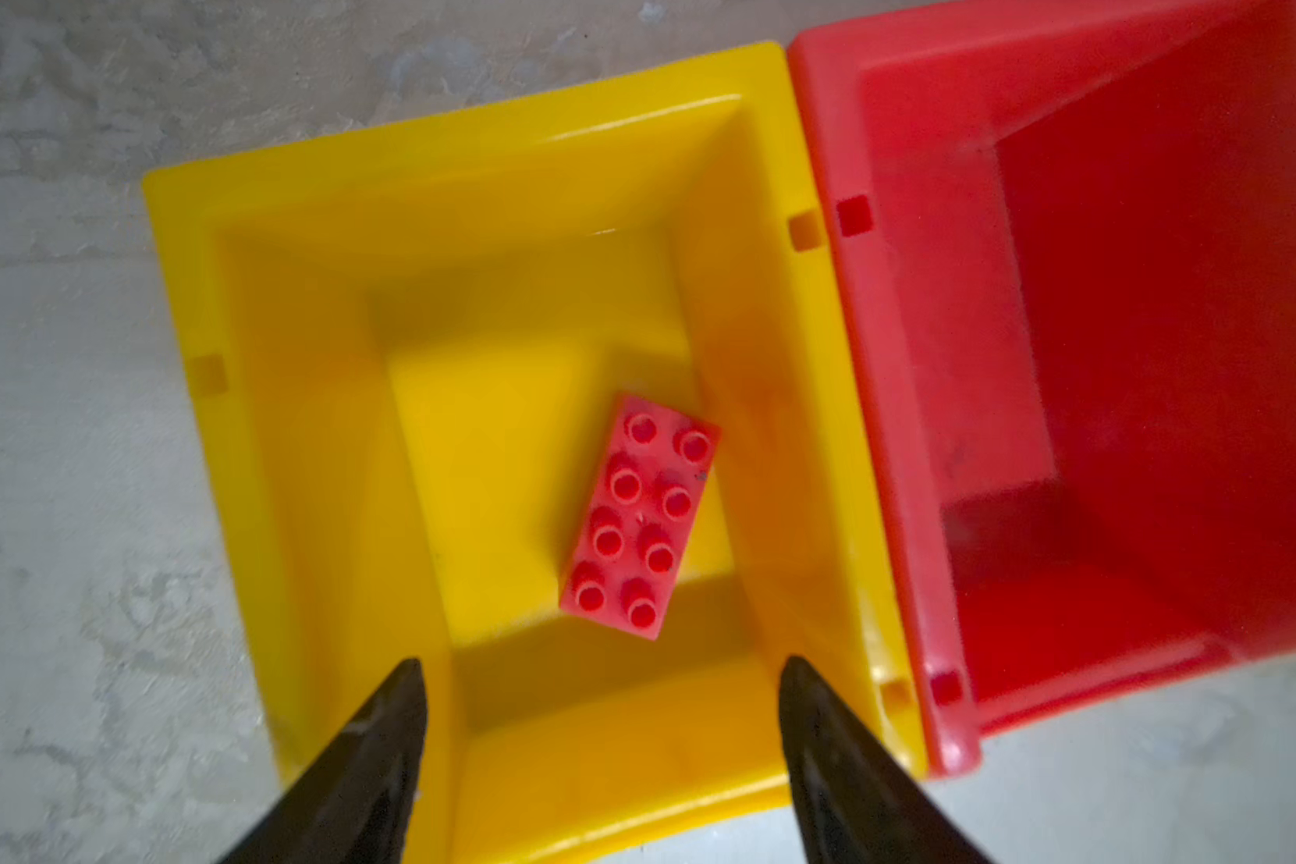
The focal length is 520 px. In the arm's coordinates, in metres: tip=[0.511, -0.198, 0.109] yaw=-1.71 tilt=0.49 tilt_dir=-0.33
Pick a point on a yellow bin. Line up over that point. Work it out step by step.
Yellow bin: at (429, 284)
Spot straight below the gripper: (584, 569)
Error right in the image ≈ -0.048 m
Error up in the image ≈ 0.081 m
Image right, in the arm's axes = (cos(yaw), sin(yaw)) = (cos(-1.71), sin(-1.71)) = (-0.139, -0.990)
Image up, in the arm's axes = (-sin(yaw), cos(yaw)) = (0.990, -0.139)
Move = error right × image right + error up × image up = -0.048 × (-0.139, -0.990) + 0.081 × (0.990, -0.139) = (0.087, 0.036) m
Target = tip + move = (0.511, -0.198) + (0.087, 0.036) = (0.598, -0.162) m
Length of the move = √(0.087² + 0.036²) = 0.094 m
Lined up before moving (within 0.02 m)? 0.094 ≥ 0.02, so no
